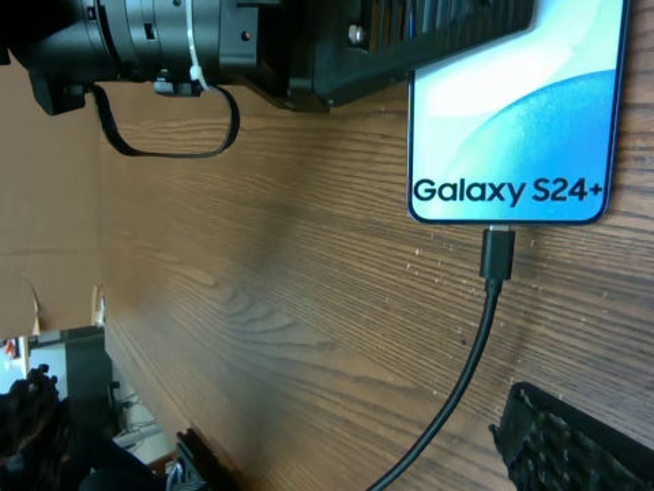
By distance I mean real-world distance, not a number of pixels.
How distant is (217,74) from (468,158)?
11.1cm

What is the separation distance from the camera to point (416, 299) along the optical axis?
0.263 metres

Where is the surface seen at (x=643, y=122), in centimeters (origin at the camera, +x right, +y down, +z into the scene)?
(12.0, -4.7, 17.7)

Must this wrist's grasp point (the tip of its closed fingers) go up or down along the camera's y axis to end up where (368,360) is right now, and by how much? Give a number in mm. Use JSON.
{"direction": "down", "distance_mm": 41}

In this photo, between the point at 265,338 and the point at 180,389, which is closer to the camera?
the point at 265,338

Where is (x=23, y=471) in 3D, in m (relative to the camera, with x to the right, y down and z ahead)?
(-0.055, 0.041, 0.076)

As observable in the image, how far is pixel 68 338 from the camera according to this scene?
2655mm

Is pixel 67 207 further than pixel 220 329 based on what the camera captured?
Yes

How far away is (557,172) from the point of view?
7.29 inches

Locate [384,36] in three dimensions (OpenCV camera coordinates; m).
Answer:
(0.021, -0.075, 0.161)

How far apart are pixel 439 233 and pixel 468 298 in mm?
37

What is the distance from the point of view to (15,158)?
2.207ft

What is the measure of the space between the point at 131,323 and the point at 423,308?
1.855ft

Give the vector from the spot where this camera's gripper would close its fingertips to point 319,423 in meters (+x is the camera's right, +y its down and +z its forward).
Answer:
(0.002, 0.101, 0.244)

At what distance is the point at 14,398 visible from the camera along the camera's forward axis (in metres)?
0.074

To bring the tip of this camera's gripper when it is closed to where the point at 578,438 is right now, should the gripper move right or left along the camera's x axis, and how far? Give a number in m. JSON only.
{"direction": "right", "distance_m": 0.050}

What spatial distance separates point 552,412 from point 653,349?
12.9cm

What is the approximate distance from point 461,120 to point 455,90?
0.51 inches

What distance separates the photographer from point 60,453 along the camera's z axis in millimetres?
87

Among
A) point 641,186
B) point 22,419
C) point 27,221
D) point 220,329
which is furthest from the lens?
point 27,221

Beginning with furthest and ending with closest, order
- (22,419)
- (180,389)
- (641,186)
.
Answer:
(180,389)
(641,186)
(22,419)

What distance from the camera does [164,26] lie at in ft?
0.520

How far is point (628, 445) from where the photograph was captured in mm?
71

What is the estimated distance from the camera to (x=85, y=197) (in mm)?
749

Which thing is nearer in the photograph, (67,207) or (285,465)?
(285,465)

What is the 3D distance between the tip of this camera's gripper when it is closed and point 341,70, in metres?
0.121

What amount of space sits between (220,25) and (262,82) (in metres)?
0.024
